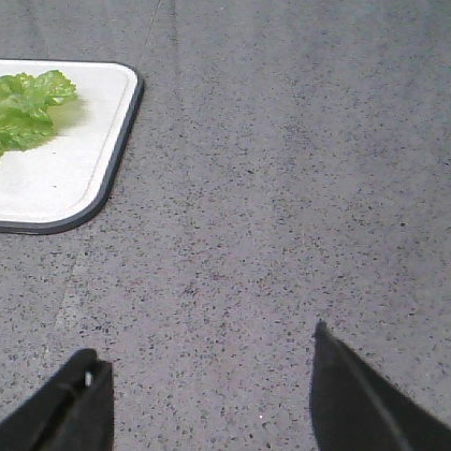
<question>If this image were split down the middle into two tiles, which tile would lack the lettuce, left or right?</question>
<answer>right</answer>
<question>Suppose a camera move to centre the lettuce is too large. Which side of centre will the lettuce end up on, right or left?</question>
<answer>right</answer>
